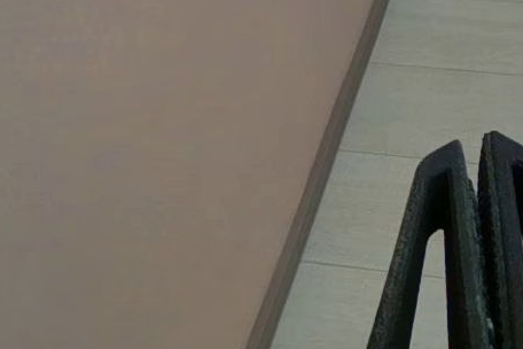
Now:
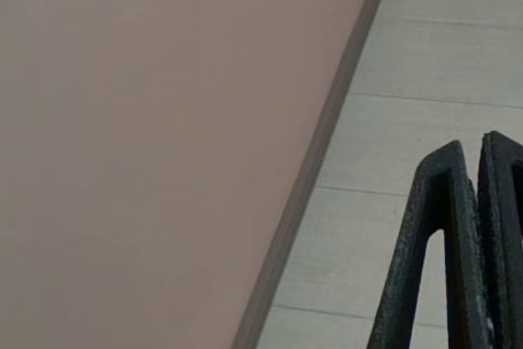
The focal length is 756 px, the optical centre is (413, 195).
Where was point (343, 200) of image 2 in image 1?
[332, 277]
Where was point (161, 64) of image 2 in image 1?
[106, 182]
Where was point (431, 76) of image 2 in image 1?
[430, 131]
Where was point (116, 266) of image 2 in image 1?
out of view
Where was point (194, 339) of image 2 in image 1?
out of view
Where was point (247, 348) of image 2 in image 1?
out of view
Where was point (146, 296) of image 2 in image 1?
out of view
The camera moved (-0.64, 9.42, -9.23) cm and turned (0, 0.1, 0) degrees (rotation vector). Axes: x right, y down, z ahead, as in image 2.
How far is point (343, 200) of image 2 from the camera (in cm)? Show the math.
Match in image 1: (332, 277)
Lens distortion: small
Without the rotation = (332, 277) rotated by (0, -0.1, 0) degrees = (331, 277)
Disparity in y = 277 − 200 = 77 px
Pixels from centre = 277 − 195 = 82 px
Depth = (focal length × move down − pixels from centre × move ahead) ÷ disparity = (756 × 9.42 − 82 × (-9.23)) ÷ 77 = (7121.52 − (-756.86)) ÷ 77 = 7878.38 ÷ 77 = 102.3 cm
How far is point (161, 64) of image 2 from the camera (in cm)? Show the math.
Match in image 1: (106, 182)
Lens distortion: small
Without the rotation = (106, 182) rotated by (0, -0.1, 0) degrees = (104, 182)
Disparity in y = 182 − 64 = 118 px
Pixels from centre = 182 − 195 = -13 px
Depth = (focal length × move down − pixels from centre × move ahead) ÷ disparity = (756 × 9.42 − (-13) × (-9.23)) ÷ 118 = (7121.52 − 119.99) ÷ 118 = 7001.53 ÷ 118 = 59.3 cm
